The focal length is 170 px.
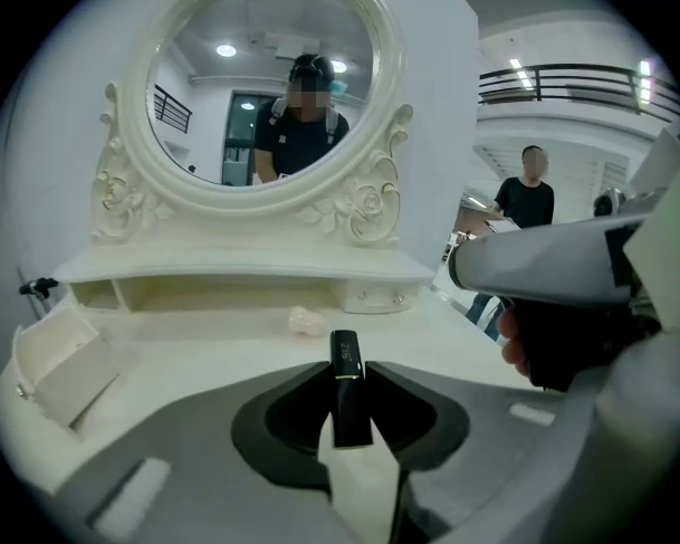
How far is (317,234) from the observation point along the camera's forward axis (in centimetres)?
32.9

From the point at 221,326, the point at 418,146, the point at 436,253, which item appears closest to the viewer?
the point at 221,326

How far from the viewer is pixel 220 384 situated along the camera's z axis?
13.8cm

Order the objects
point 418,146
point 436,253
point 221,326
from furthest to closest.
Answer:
point 436,253 → point 418,146 → point 221,326

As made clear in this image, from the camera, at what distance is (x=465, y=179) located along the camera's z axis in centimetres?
45.5

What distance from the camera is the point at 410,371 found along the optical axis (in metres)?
0.078

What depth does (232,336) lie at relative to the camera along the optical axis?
202 millimetres

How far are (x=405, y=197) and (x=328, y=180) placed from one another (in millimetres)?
236

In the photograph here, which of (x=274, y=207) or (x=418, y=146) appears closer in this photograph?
(x=274, y=207)

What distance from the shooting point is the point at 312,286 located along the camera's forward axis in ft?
1.160

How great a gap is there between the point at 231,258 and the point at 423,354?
31.2 cm

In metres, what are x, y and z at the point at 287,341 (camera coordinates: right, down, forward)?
(-0.072, 0.094, 0.215)

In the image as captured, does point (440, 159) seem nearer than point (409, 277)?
No

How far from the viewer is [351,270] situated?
0.789 feet

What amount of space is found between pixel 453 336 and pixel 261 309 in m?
0.352

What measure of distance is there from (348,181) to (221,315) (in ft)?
1.056

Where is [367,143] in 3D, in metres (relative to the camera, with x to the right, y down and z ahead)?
(0.050, -0.236, 0.266)

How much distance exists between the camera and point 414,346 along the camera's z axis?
23.8cm

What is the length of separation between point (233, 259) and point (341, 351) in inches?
7.54

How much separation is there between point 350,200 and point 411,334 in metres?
0.274

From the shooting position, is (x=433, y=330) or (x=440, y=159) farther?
(x=440, y=159)

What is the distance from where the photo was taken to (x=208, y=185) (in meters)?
0.222

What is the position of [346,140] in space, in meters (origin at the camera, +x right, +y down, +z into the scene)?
(0.010, -0.233, 0.256)
